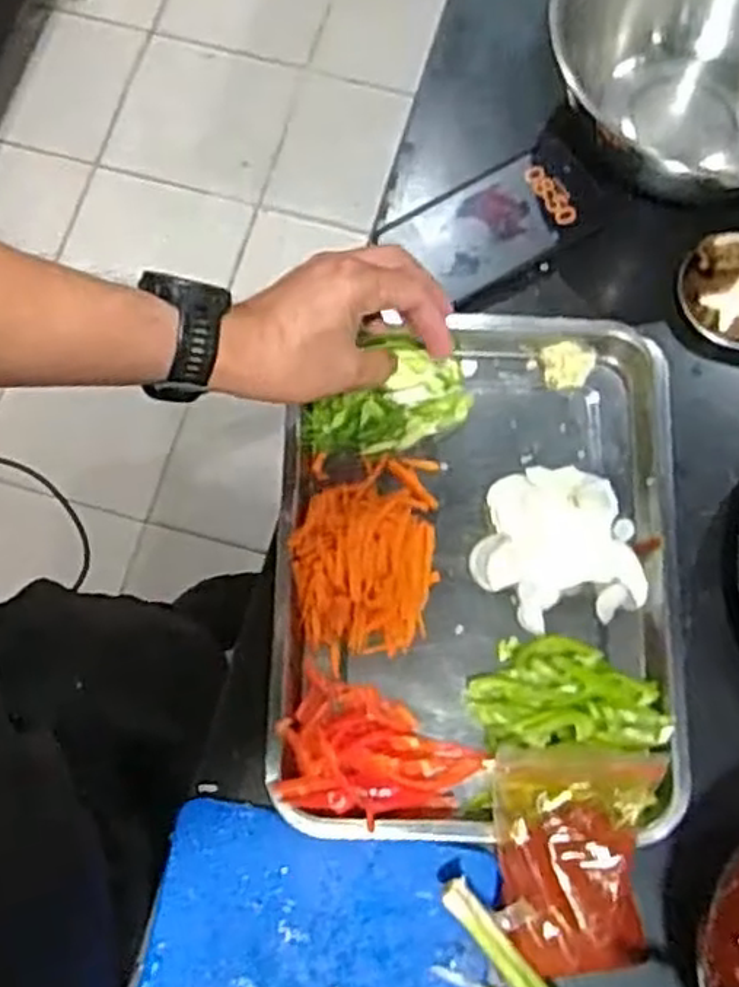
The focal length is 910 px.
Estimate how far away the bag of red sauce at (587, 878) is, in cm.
52.6
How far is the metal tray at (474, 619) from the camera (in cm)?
58.8
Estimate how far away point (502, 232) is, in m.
0.653
